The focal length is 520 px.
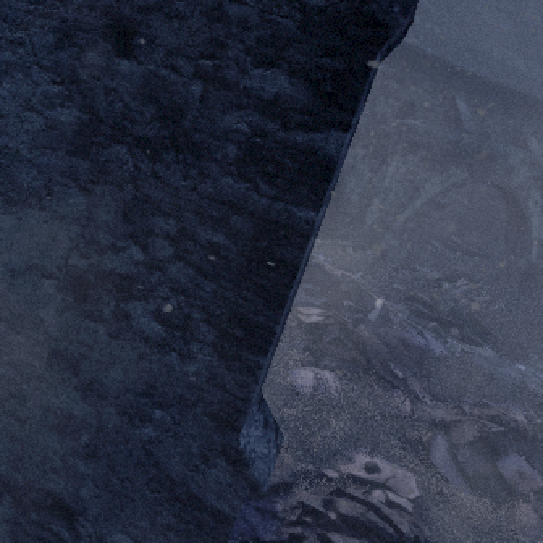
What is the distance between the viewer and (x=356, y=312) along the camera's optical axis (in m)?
12.0

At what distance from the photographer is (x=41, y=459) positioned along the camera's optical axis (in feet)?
11.7

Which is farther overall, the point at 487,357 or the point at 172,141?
the point at 487,357

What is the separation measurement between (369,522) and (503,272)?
16441mm

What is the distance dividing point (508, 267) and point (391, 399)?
524 inches

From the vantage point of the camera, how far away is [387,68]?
63.2 ft

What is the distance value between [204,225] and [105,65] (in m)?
1.09

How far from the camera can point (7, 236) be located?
2952 millimetres

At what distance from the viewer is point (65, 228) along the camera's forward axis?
3.05 metres

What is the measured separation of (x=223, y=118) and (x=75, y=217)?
1119mm

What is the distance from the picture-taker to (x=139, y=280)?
307 centimetres

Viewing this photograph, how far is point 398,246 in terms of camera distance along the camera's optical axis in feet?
58.8

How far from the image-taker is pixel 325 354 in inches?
380

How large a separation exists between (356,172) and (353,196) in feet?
2.55

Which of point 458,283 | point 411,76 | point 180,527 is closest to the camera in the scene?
point 180,527

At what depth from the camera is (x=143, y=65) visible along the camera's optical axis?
2700 mm

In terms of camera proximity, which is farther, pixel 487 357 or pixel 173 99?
pixel 487 357

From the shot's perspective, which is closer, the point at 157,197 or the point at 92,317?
the point at 157,197

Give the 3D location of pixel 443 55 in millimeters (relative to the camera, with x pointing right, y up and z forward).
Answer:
(6271, 8072, 19522)

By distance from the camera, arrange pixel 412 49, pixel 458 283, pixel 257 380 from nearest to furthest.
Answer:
pixel 257 380 < pixel 458 283 < pixel 412 49

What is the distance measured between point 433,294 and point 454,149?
4821 mm

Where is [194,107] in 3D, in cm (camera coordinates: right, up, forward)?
(-42, 90, 272)

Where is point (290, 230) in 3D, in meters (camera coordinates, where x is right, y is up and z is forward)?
(0.09, 0.23, 2.81)
